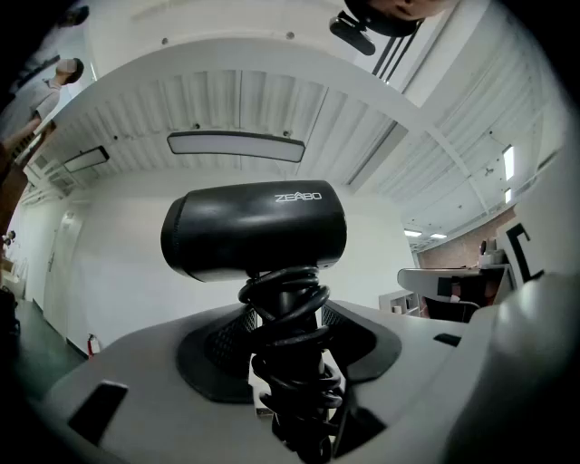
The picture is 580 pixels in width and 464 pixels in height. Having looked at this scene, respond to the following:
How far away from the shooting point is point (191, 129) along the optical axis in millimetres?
983

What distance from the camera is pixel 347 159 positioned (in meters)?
1.446

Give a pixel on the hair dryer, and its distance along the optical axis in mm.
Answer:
(254, 230), 85 mm

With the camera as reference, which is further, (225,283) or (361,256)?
(361,256)

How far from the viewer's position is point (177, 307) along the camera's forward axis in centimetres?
84.1

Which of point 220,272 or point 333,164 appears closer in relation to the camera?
point 220,272

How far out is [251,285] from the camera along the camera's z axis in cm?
9.2

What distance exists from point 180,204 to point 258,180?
1595mm

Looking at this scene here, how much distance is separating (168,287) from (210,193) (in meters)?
1.347

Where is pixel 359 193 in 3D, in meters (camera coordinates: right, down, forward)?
(0.992, -0.570, 1.820)

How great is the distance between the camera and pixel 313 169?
5.278 ft

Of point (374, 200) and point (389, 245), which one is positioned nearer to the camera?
point (389, 245)

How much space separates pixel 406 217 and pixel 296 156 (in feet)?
10.171

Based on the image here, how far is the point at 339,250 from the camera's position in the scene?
95 millimetres

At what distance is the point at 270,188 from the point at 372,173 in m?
1.741

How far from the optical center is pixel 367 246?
1.517 metres

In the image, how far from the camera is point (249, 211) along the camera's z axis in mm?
88

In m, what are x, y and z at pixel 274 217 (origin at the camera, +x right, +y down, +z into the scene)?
(-0.011, -0.010, 0.088)
